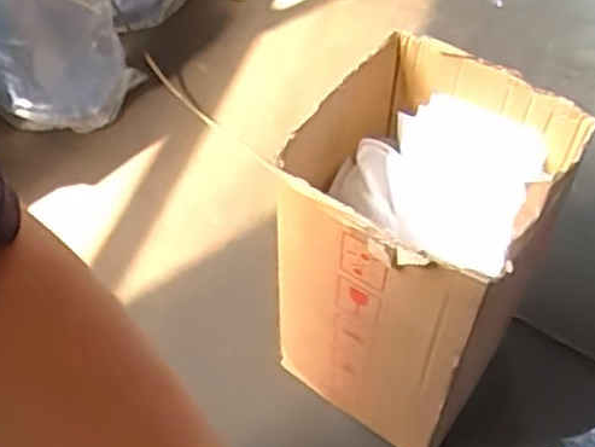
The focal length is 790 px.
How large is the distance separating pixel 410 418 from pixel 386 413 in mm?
46

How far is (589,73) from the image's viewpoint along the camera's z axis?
162.2 centimetres

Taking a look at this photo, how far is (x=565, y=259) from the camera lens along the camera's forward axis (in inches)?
54.91

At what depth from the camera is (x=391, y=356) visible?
41.38 inches

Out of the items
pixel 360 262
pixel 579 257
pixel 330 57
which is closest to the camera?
pixel 360 262

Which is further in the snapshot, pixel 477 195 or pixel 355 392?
pixel 355 392

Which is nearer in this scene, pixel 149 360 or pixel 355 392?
pixel 149 360

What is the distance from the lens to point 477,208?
1088mm

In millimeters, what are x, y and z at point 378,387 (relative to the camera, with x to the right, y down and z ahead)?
(115, 233, 1140)

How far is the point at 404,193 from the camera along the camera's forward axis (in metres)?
1.139

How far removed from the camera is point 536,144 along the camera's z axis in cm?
101.3

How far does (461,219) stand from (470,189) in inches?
1.86

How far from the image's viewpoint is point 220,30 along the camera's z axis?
6.022 feet

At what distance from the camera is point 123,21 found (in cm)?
166.8

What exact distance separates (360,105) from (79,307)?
34.40 inches

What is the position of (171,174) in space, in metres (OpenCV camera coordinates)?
(-0.253, -0.099, 1.593)

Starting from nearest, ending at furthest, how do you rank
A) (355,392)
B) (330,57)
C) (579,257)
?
1. (355,392)
2. (579,257)
3. (330,57)

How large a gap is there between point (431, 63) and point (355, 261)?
292mm

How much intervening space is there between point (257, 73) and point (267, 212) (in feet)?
1.796

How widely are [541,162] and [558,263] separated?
42.9 cm

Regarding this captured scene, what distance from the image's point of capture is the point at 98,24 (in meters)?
1.490

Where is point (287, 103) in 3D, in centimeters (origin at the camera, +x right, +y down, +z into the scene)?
(-2.3, -28.9, 189.4)
